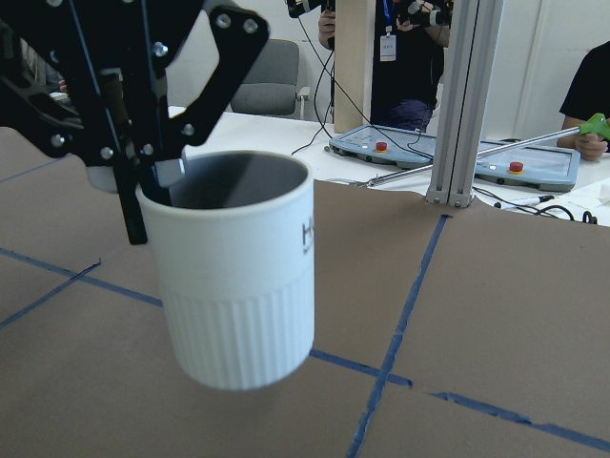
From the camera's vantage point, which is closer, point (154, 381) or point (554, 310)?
point (154, 381)

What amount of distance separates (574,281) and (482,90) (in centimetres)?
27.6

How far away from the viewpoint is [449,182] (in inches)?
26.74

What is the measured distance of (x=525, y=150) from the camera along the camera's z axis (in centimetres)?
113.1

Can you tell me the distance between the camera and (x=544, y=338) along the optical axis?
449 millimetres

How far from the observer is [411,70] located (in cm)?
160.2

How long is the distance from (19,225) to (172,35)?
628mm

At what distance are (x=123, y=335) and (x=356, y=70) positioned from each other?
1061 millimetres

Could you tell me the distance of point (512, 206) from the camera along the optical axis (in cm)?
90.6

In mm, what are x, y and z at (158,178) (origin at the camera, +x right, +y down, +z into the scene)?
(-74, -25, 223)

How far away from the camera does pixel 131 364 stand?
42.8 cm

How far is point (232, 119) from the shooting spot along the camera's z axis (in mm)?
1553

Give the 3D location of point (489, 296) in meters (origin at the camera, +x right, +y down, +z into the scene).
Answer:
(0.212, 0.080, 0.511)

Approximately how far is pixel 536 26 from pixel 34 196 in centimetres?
226.8

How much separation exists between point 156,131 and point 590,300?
50.7cm

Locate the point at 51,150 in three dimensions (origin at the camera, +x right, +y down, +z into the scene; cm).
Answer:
(-12.2, -3.7, 21.0)

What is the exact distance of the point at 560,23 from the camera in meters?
2.073

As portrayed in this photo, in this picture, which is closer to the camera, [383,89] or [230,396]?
[230,396]

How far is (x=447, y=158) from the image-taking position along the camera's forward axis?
0.664 metres

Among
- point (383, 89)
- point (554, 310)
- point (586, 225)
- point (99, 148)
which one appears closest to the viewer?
point (99, 148)

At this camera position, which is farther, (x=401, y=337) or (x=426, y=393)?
(x=401, y=337)

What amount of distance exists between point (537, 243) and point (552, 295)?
0.118 metres

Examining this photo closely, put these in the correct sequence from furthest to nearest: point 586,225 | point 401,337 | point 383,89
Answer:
point 383,89 > point 586,225 > point 401,337
